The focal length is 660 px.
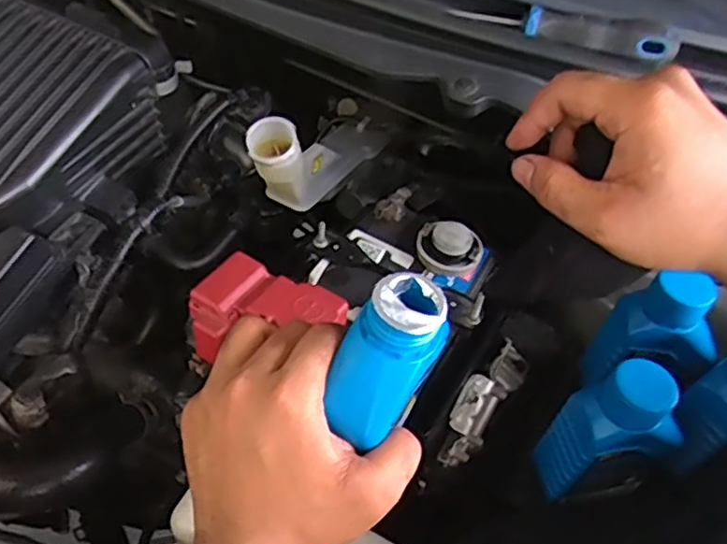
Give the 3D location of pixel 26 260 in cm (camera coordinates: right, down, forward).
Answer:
(-25.4, -0.8, 49.7)

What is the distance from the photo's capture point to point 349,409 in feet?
1.024

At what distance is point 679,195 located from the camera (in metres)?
0.301

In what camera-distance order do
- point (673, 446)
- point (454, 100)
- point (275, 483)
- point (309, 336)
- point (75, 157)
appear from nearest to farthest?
point (275, 483)
point (309, 336)
point (673, 446)
point (454, 100)
point (75, 157)

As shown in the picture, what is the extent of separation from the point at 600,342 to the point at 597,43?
0.696 feet

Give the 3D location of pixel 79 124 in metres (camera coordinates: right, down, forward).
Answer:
(-0.234, -0.120, 0.551)

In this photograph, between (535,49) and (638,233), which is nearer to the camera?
(638,233)

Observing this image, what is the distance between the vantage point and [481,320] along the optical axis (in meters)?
0.515

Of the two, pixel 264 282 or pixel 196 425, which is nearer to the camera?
pixel 196 425

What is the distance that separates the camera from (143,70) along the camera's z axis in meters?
0.575

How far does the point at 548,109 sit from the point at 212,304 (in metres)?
0.253

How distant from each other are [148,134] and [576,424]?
17.69 inches

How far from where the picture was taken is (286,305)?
1.517 feet

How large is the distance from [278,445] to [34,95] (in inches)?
16.56

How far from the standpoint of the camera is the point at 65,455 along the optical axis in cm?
65.4

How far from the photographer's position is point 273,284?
0.476 metres

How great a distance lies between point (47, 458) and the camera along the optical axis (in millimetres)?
649

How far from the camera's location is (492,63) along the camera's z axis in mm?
469

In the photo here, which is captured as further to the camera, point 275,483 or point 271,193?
point 271,193

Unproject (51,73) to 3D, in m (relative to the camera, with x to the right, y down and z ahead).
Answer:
(-0.262, -0.166, 0.565)

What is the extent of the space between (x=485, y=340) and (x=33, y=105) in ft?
1.372

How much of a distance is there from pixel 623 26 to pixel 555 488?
1.011 feet

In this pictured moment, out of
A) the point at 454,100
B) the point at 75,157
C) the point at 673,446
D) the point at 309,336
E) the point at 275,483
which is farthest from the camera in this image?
the point at 75,157
